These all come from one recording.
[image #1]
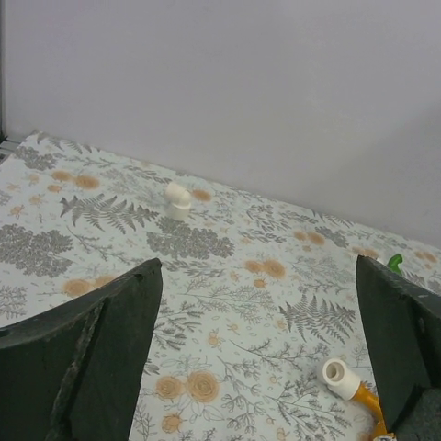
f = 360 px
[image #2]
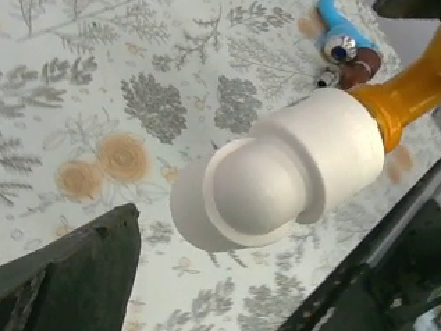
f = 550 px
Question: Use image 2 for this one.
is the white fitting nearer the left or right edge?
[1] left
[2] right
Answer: 2

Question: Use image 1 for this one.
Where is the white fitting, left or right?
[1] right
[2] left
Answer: 1

